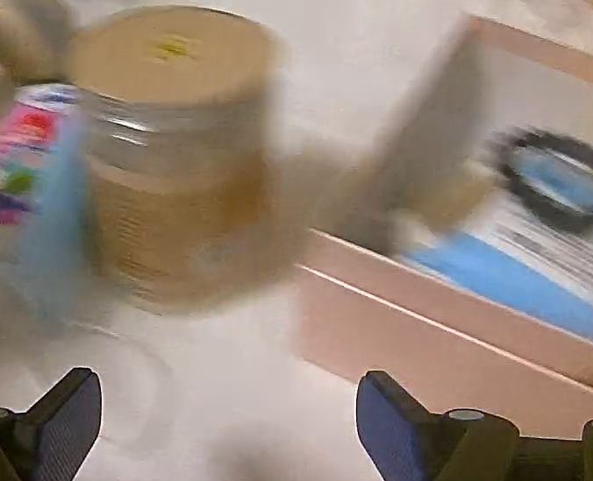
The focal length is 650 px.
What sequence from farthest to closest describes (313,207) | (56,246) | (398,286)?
1. (313,207)
2. (56,246)
3. (398,286)

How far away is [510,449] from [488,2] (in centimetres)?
34.5

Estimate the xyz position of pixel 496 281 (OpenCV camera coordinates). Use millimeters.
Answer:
(65, 13, 205)

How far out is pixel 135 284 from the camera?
250mm

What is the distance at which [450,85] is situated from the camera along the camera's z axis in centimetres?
31.7

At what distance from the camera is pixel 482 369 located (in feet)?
0.668

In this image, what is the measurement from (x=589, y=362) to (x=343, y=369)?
0.094 meters

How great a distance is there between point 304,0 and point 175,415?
266 mm

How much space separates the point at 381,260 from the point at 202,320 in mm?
93

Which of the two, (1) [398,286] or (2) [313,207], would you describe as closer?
(1) [398,286]

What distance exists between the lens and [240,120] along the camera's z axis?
0.213 metres

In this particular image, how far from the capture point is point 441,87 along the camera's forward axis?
306mm

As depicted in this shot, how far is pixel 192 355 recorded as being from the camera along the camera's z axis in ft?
0.820

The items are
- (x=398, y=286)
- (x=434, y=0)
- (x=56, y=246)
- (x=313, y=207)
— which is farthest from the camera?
(x=434, y=0)

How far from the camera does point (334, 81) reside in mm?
380

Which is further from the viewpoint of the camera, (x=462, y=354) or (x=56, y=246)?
(x=56, y=246)

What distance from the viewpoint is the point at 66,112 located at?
30.6cm

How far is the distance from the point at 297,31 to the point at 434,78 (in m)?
0.125

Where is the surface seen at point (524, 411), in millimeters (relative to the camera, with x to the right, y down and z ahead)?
(78, 57, 206)

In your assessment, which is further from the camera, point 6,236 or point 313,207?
point 313,207

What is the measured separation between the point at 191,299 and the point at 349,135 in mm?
145

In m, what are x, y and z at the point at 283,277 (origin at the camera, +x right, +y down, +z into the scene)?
(-0.005, 0.016, 0.281)

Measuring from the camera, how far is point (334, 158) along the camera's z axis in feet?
1.116
